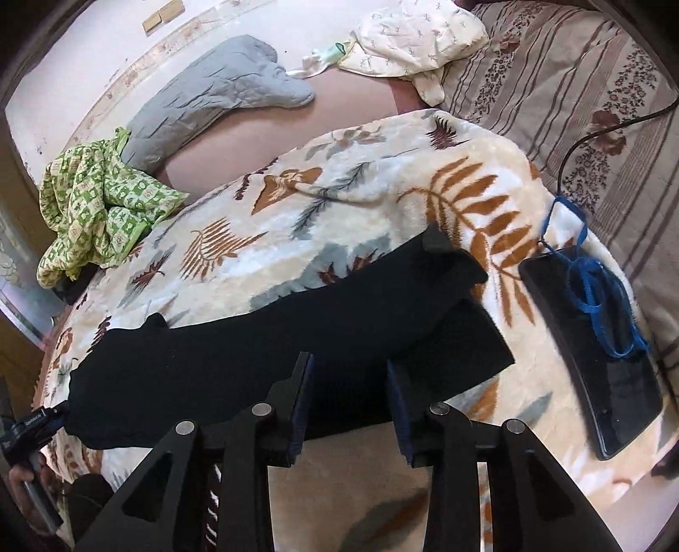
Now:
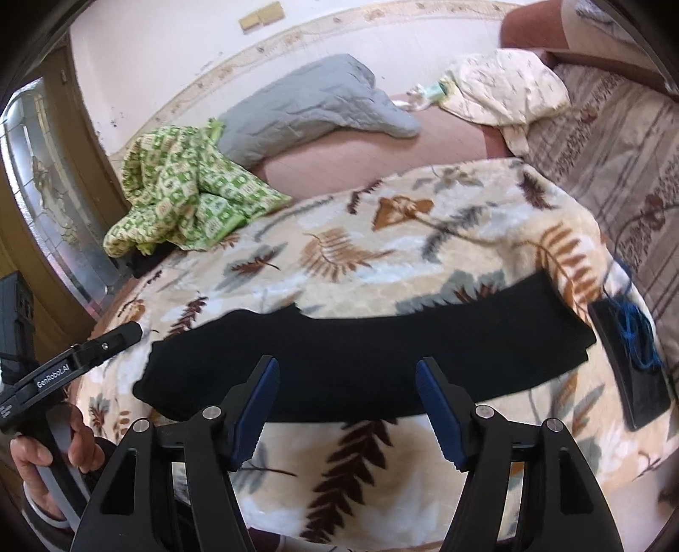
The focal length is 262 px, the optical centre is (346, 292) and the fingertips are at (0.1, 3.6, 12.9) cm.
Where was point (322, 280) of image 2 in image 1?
[192, 282]
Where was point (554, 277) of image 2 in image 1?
[454, 231]
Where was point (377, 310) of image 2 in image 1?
[232, 309]
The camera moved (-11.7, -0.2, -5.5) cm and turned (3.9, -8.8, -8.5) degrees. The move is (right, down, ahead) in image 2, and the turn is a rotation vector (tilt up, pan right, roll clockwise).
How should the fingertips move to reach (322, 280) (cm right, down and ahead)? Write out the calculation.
In image 1: (192, 282)
Lens distortion: too large to triangulate
Depth ≈ 39.0 cm
Right of the camera = (x - centre x) * depth / focal length = (322 - 346) * 39.0 / 262 = -3.6 cm
Down from the camera = (y - centre y) * depth / focal length = (280 - 292) * 39.0 / 262 = -1.8 cm
From the fingertips = (right, down, depth) - fingertips = (-3.6, -1.8, 39.0) - (0.1, 3.6, 12.9) = (-3.7, -5.4, 26.1) cm
Is that point where the fingertips would close? no
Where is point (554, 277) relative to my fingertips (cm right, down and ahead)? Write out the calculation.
In image 1: (454, 231)
Lens distortion: too large to triangulate
Depth ≈ 21.6 cm
Right of the camera ≈ 22.5 cm
Down from the camera ≈ -1.6 cm
From the fingertips = (right, down, depth) - fingertips = (22.5, -1.6, 21.6) - (0.1, 3.6, 12.9) = (22.4, -5.2, 8.7) cm
Is that point where the fingertips would close? no
